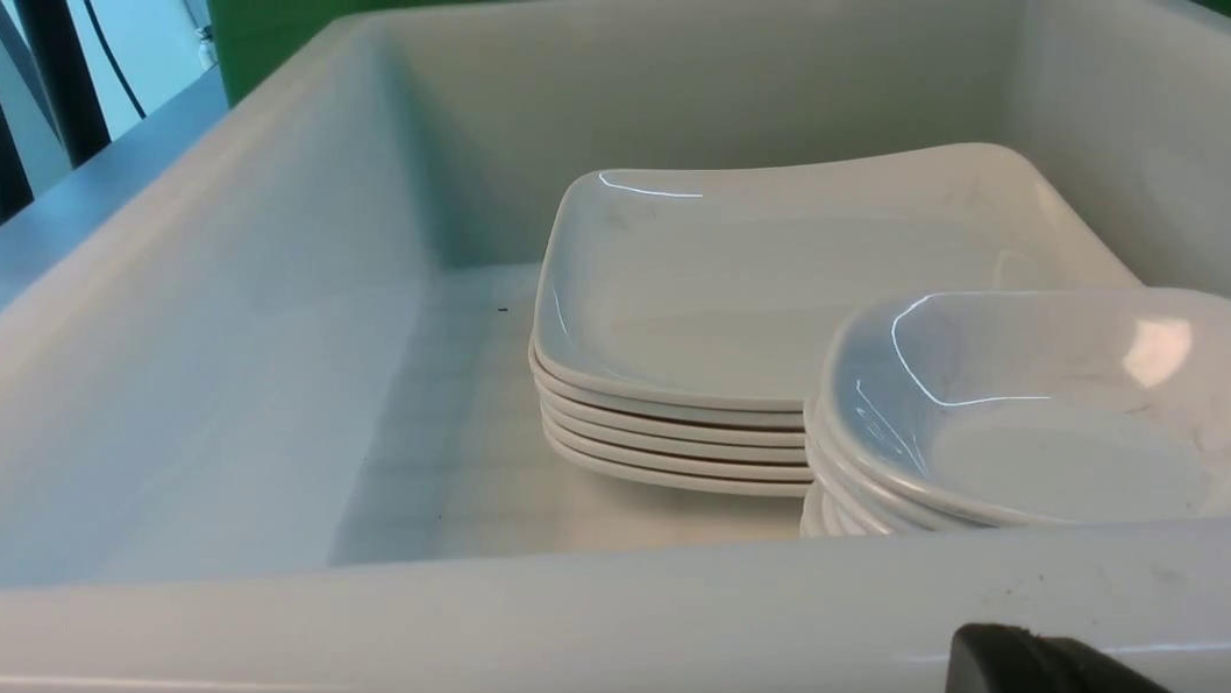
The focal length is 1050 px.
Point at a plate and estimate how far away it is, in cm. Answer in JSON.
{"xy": [713, 266], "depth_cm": 47.6}
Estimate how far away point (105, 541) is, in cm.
26.8
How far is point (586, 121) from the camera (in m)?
0.58
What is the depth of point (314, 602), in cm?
15.1
